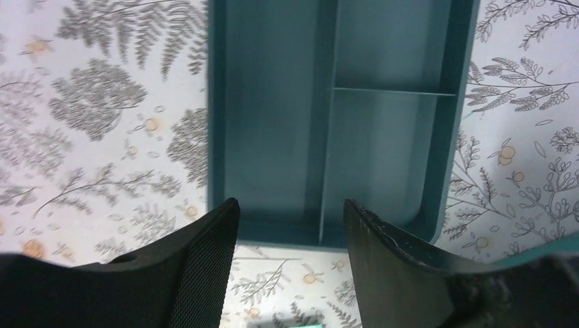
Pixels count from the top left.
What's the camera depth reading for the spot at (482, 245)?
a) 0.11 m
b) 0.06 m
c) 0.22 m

c

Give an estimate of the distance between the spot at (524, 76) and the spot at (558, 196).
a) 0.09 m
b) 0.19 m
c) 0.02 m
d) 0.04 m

a

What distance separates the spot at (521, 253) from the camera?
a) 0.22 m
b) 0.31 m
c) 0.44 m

a

